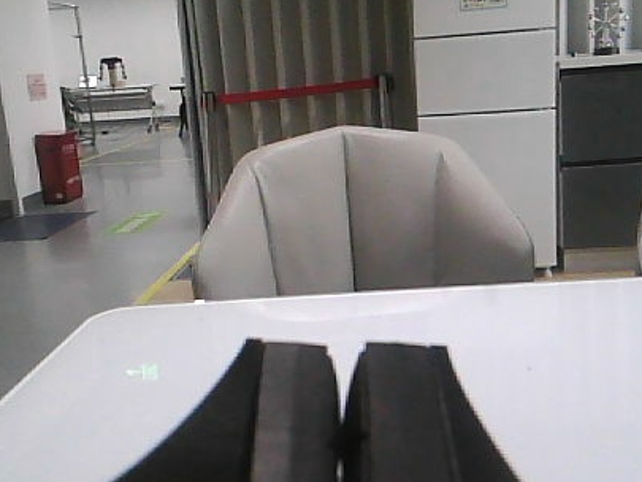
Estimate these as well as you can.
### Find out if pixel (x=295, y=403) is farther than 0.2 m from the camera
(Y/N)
N.

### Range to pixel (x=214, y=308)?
0.911 m.

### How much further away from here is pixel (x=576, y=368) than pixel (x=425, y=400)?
0.567 m.

